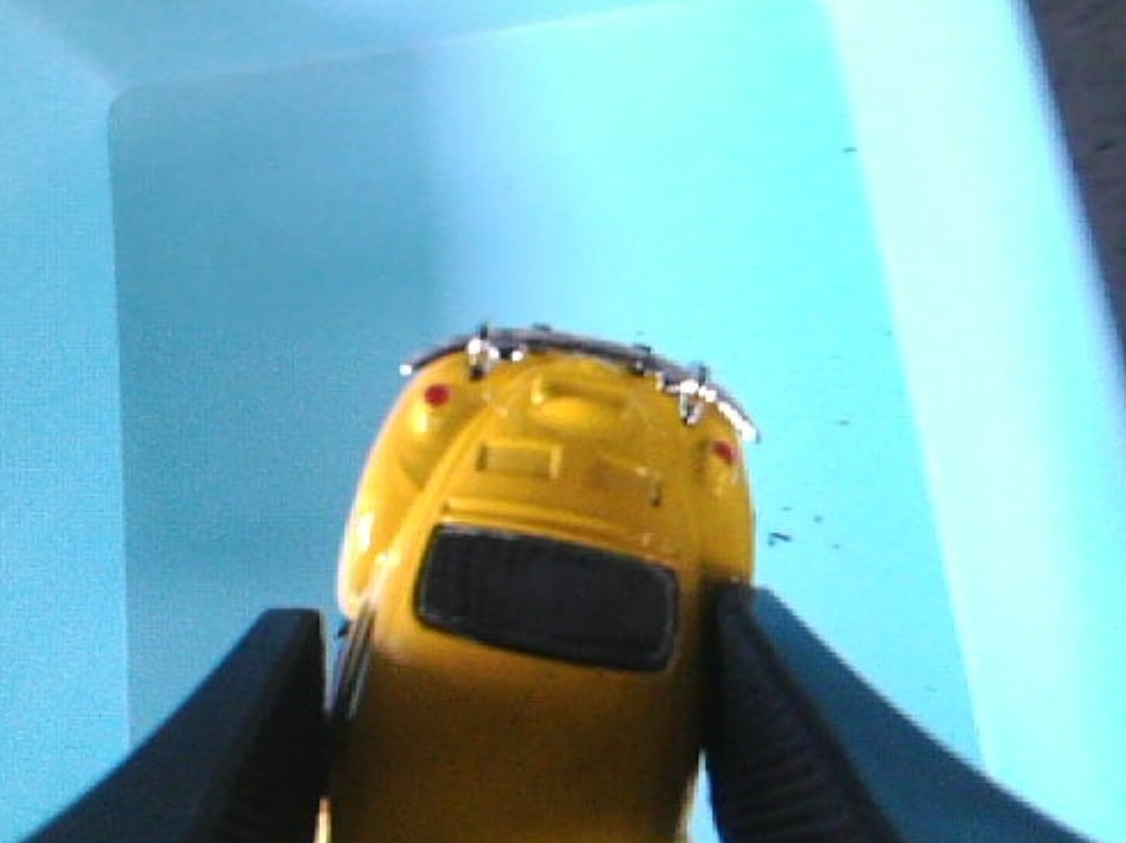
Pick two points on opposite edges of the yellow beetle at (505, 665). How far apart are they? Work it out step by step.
Physical size ≈ 3.5 cm
Opposite edges: (347, 645), (700, 691)
Size in the image = sqrt((700 - 347)^2 + (691 - 645)^2) = 356 px
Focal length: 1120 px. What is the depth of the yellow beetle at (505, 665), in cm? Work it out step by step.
Distance = focal length * physical size / size in the image = 1120 * 3.5 / 356 = 11.0 cm
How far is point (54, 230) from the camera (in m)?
0.31
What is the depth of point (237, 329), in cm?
32.6
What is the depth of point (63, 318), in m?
0.30
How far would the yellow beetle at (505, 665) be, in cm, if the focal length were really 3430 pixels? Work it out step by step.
Distance = focal length * physical size / size in the image = 3430 * 3.5 / 356 = 33.7 cm
